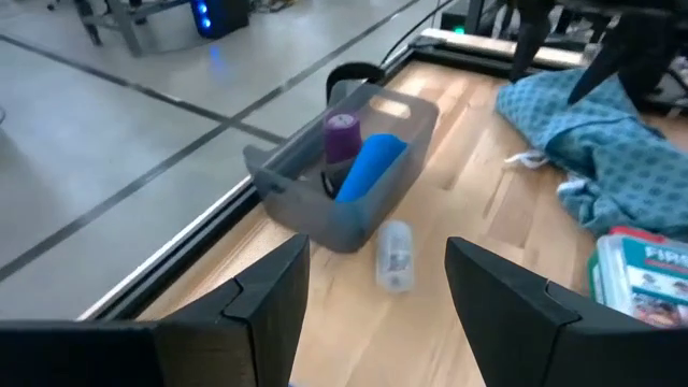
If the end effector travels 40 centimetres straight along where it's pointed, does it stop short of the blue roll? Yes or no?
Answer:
No.
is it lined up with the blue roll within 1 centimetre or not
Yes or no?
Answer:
No.
